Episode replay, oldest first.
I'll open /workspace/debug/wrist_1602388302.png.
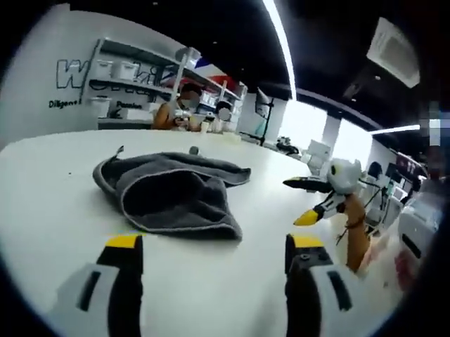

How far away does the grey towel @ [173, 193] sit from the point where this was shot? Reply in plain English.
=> Roughly 10.1 inches from the viewpoint.
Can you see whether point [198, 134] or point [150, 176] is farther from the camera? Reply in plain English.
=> The more distant is point [198, 134].
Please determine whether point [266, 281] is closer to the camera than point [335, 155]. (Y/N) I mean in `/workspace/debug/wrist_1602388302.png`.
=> Y
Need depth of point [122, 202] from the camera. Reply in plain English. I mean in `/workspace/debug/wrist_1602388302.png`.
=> 7.3 inches or so.
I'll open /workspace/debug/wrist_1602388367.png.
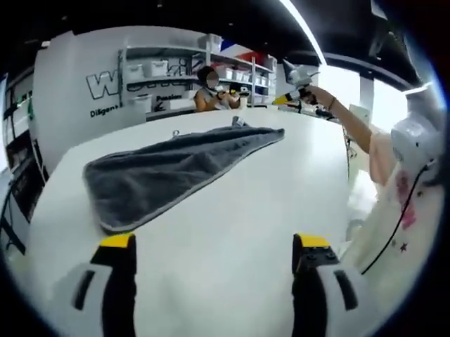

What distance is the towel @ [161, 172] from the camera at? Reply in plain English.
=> The towel @ [161, 172] sits about 11.8 inches away.
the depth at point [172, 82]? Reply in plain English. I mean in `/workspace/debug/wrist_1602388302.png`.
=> I'd estimate 97.8 inches.
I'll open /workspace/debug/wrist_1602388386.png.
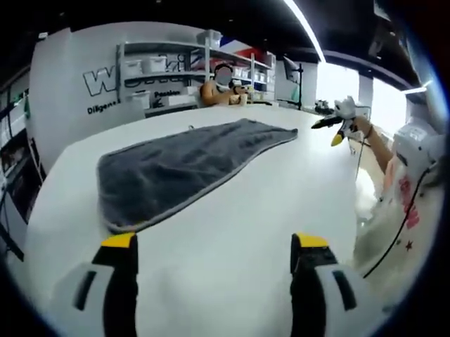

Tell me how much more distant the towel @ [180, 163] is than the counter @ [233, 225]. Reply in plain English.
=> The towel @ [180, 163] sits 4.7 inches further back.
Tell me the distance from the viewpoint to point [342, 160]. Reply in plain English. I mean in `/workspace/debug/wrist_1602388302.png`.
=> Roughly 9.4 inches from the viewpoint.
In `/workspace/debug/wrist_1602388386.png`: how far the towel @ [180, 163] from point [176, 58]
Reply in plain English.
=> Around 140.6 inches, point to point.
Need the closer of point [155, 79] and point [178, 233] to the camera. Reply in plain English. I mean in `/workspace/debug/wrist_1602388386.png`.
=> Point [178, 233] is the nearer one.
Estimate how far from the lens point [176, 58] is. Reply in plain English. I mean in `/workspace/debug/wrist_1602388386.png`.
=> 103.2 inches from the camera.
